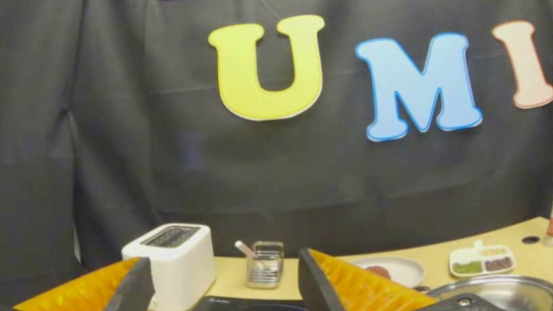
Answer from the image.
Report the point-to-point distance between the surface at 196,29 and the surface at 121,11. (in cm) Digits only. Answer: 34.4
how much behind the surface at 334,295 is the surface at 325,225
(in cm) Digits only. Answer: 81.7
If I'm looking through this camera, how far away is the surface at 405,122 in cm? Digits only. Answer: 89.4
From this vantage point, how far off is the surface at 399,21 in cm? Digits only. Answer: 87.1
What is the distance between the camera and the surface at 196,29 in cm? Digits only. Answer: 93.8
